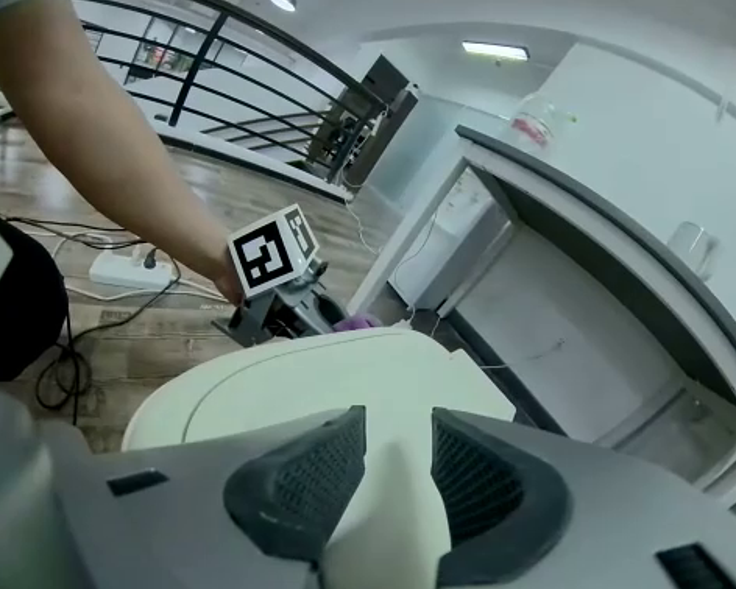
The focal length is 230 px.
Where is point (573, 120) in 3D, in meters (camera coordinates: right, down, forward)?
(1.048, -0.937, 0.792)

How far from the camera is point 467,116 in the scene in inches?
130.33

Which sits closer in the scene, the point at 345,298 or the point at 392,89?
the point at 345,298

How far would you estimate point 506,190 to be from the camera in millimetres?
764

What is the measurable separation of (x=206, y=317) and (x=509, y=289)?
4.313ft

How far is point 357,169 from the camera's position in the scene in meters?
2.25

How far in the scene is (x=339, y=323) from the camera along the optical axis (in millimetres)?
294

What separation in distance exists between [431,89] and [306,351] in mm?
5765

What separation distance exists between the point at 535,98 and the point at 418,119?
13.681ft

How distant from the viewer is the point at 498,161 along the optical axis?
50.0 cm

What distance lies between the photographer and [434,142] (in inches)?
148.73

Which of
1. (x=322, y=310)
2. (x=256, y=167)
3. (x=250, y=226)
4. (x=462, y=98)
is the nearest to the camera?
(x=250, y=226)

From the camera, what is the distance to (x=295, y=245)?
22.5 cm

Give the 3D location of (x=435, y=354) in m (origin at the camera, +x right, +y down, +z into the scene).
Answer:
(0.069, 0.062, 0.229)

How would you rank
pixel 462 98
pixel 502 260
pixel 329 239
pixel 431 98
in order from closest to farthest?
pixel 502 260
pixel 329 239
pixel 462 98
pixel 431 98

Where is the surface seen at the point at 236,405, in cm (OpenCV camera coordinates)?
(-6.6, 5.4, 10.4)

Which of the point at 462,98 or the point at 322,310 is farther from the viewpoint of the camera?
the point at 462,98

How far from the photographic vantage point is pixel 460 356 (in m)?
0.27

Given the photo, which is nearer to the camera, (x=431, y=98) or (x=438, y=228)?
(x=438, y=228)

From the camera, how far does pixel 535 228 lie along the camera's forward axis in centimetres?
95.5

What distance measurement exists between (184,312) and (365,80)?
5.11 m

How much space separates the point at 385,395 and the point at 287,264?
146 millimetres

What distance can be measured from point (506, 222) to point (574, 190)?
2.655ft
